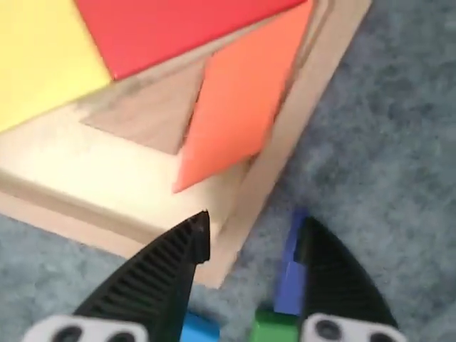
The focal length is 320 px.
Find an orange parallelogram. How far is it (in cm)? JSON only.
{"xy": [242, 106], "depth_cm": 10.5}
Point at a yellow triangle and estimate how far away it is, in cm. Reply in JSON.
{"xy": [42, 64], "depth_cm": 9.9}
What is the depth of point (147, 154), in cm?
11.8
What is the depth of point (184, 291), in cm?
10.0
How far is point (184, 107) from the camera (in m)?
0.107
